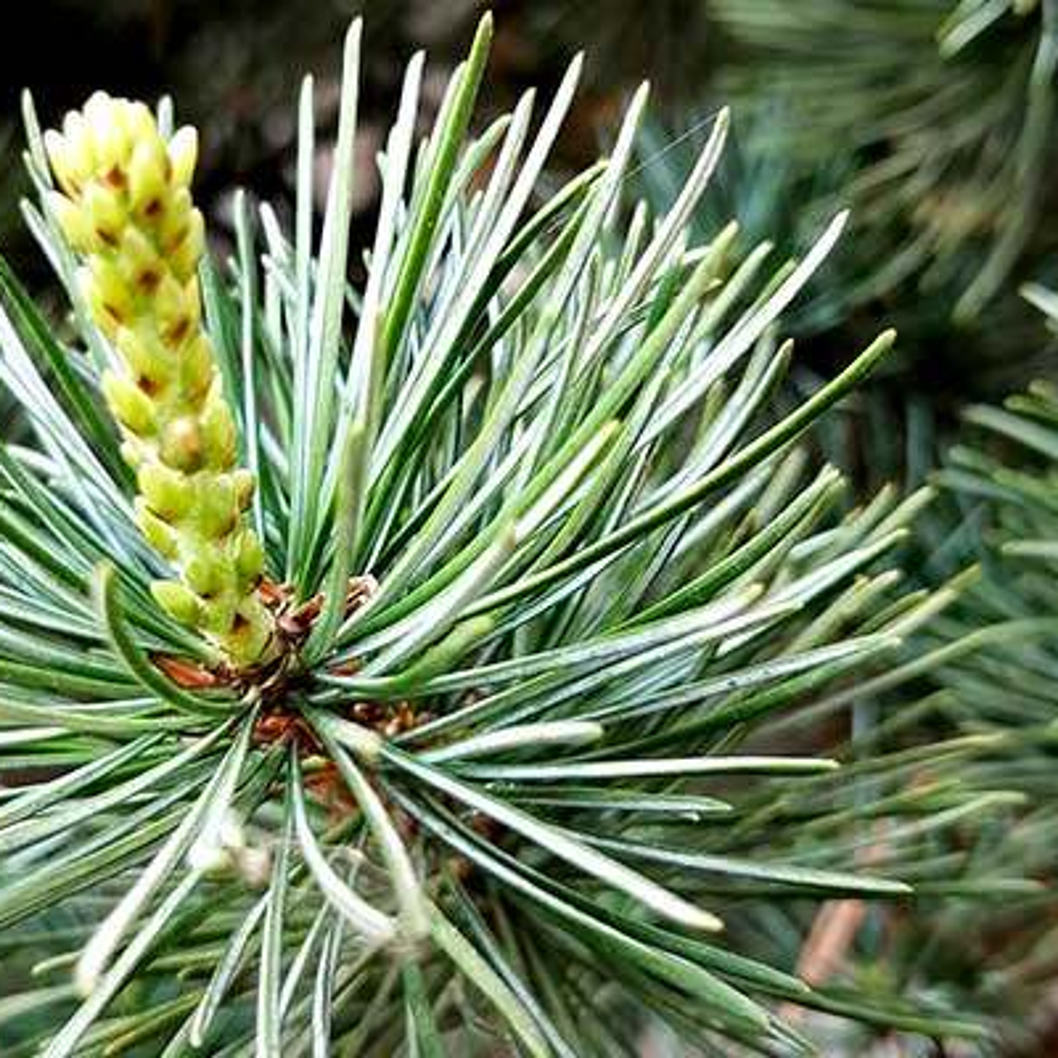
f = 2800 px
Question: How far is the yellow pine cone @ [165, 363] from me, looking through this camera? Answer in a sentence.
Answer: The depth is 20.0 centimeters.

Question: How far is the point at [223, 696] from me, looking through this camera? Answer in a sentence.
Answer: The depth is 21.5 centimeters.

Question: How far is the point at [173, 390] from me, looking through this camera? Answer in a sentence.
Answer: The depth is 20.2 centimeters.

